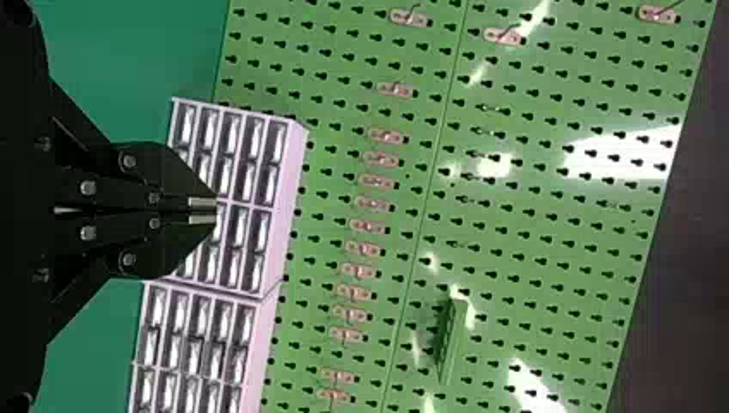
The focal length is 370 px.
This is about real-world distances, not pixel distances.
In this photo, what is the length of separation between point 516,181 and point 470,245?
168 millimetres

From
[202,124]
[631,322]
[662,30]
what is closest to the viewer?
[202,124]

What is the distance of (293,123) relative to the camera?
662 mm

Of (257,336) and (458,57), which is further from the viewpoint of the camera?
(458,57)

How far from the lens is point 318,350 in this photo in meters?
0.863

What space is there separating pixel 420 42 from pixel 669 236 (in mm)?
722

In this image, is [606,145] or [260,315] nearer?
[260,315]

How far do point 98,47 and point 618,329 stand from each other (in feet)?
3.532

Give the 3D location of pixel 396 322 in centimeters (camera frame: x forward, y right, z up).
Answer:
(82.6, 7.3, -25.3)

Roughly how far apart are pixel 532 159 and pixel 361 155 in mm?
363

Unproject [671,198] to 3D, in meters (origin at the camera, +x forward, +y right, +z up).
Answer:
(0.837, 0.702, 0.024)

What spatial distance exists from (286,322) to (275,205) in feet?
1.027

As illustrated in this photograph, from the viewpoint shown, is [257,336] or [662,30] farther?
[662,30]

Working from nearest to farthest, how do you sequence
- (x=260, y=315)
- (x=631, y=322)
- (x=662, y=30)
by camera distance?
(x=260, y=315)
(x=662, y=30)
(x=631, y=322)

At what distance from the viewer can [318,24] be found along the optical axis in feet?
2.565

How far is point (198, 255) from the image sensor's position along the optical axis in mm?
674

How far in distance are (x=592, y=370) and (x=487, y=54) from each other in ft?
2.395

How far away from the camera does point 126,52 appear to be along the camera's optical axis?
1.742 ft

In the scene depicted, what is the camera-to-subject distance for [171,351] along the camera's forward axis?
68.3 centimetres

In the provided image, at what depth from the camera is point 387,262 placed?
0.816 metres

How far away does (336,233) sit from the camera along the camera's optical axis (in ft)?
2.675

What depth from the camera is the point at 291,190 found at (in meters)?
0.755

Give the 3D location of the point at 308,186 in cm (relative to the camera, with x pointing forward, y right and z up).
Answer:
(80.9, -11.9, 4.9)
